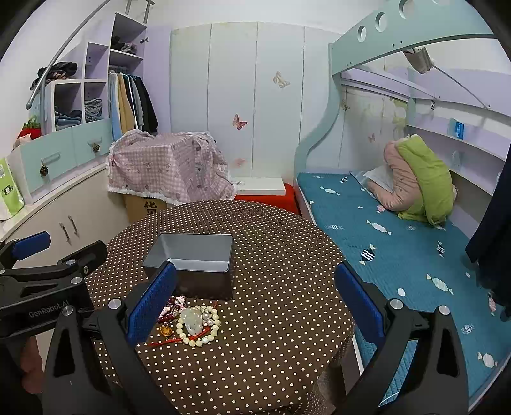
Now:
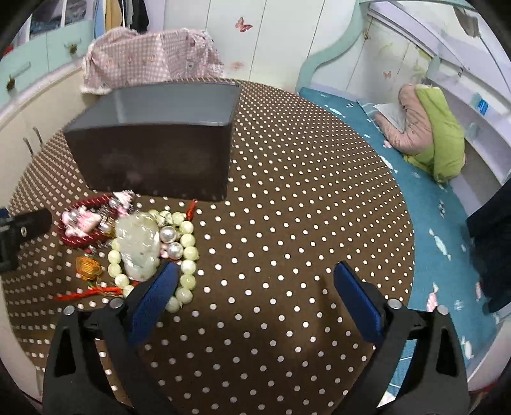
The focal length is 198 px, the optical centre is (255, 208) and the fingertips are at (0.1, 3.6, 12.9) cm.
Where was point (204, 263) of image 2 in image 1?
[224, 327]
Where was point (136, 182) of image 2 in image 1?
[185, 291]
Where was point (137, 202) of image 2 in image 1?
[187, 301]
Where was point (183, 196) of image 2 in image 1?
[211, 298]
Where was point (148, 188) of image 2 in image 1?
[192, 294]
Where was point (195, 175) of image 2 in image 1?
[216, 289]
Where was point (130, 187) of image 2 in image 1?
[182, 293]
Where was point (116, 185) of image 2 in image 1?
[173, 292]
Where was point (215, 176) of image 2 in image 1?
[226, 289]
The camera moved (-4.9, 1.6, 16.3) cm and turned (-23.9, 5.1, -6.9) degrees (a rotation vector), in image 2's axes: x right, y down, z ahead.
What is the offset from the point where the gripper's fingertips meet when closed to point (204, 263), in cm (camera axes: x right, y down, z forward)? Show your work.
In image 1: (224, 327)
Lens distortion: too large to triangulate
Estimated depth ≈ 12.5 cm
Right of the camera ≈ -3.4 cm
Down from the camera ≈ 3.6 cm
Offset = (right, down, depth) − fingertips = (-3.4, 3.6, 12.5) − (0.1, 3.6, 12.9) = (-3.5, 0.0, -0.4) cm
Between the fingers? maybe
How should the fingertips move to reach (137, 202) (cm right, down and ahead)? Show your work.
In image 1: (187, 301)
Lens distortion: large, but it has little effect on this depth
With the camera's turn undone = (187, 301) rotated by (23.9, -5.1, 6.9) degrees = (168, 205)
Disparity in x = 168 − 137 = 31 px
Pixels from centre = 168 − 255 = -87 px
Depth = (focal length × move right − pixels from centre × move ahead) / disparity = (198 × (-4.9) − (-87) × 16.3) / 31 = (-970.2 − (-1418.1)) / 31 = 447.9 / 31 = 14.4 cm
Right of the camera ≈ -9.8 cm
Down from the camera ≈ -0.5 cm
Offset = (right, down, depth) − fingertips = (-9.8, -0.5, 14.4) − (0.1, 3.6, 12.9) = (-9.9, -4.1, 1.5) cm
Between the fingers? no
